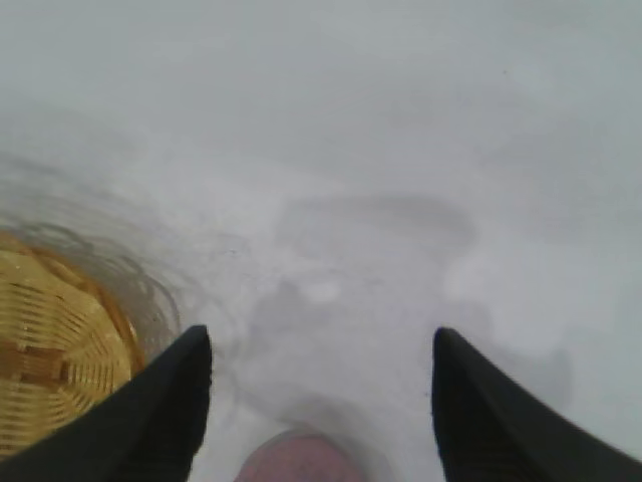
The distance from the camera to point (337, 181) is 22.7 cm.
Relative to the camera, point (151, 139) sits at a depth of 23.9 cm.
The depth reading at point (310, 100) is 23.2 cm.
